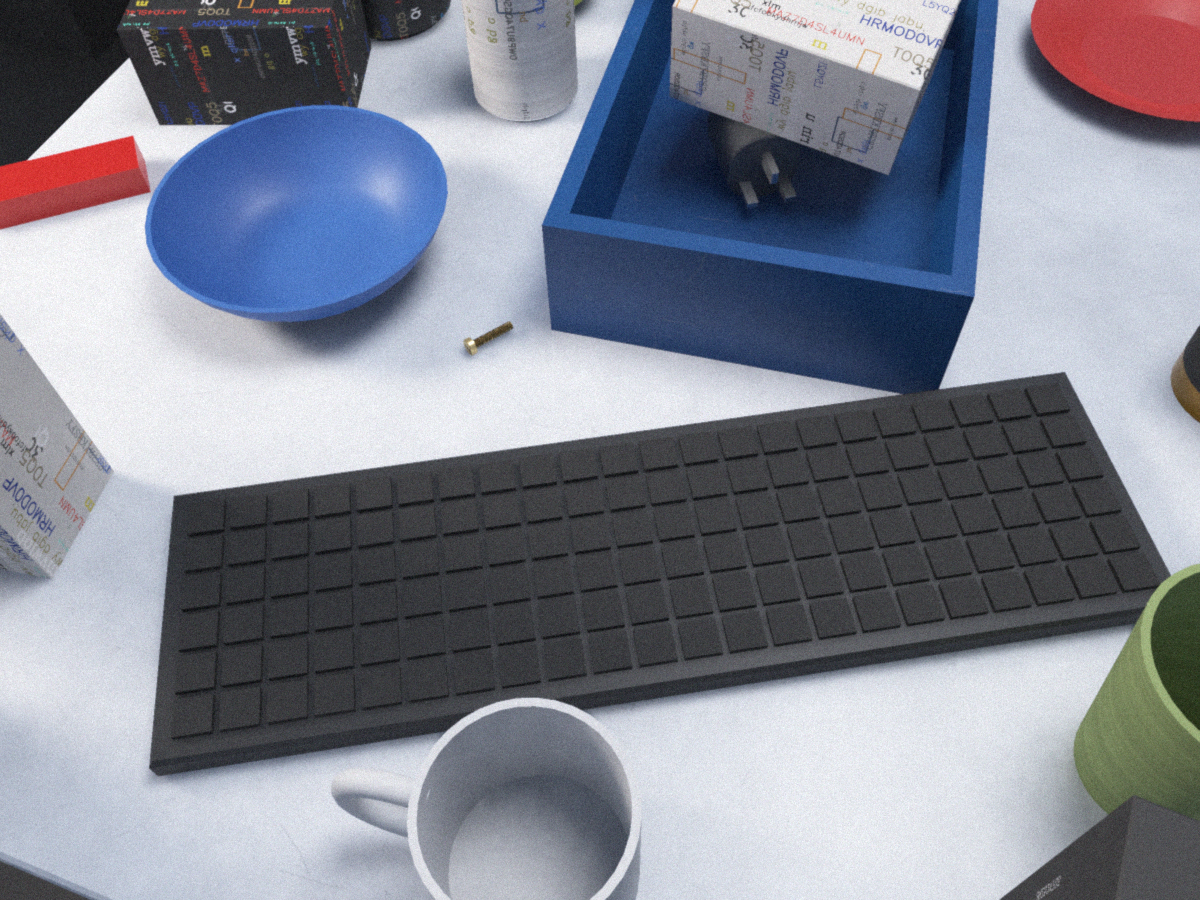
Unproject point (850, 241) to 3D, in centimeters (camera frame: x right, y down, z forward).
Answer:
(14.0, -11.6, 59.2)

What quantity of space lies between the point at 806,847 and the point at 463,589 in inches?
6.85

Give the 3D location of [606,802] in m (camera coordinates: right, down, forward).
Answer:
(0.003, 0.139, 0.417)

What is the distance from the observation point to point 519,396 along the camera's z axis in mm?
539

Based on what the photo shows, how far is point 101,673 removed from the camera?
18.02 inches

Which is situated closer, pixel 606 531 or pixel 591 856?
pixel 591 856

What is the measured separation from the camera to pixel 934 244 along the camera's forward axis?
0.573 m

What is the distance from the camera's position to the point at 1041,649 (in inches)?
17.87

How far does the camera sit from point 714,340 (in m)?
0.537

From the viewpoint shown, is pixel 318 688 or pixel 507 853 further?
pixel 318 688

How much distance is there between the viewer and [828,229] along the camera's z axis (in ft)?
1.960

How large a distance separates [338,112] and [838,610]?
396 mm

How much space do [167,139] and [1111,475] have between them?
0.571 meters

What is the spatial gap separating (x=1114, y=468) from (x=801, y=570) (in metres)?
0.159

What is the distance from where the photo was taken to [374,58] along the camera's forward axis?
0.703 metres

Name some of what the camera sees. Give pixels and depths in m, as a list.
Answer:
- bolt (486, 338): 0.553 m
- box (245, 56): 0.625 m

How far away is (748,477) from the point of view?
0.487 m

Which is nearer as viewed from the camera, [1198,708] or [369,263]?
[1198,708]
